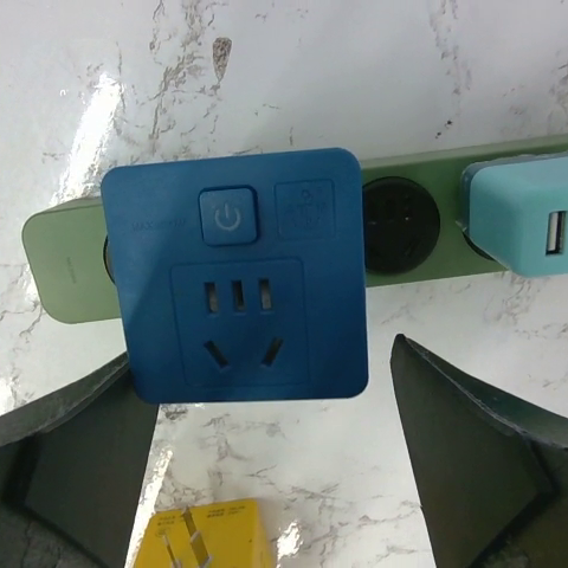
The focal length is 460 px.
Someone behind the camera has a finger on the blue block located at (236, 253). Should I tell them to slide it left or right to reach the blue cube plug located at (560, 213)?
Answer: right
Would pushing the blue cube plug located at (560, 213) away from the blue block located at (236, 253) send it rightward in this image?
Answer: yes
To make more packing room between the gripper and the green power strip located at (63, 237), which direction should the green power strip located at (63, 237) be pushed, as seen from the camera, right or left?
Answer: left
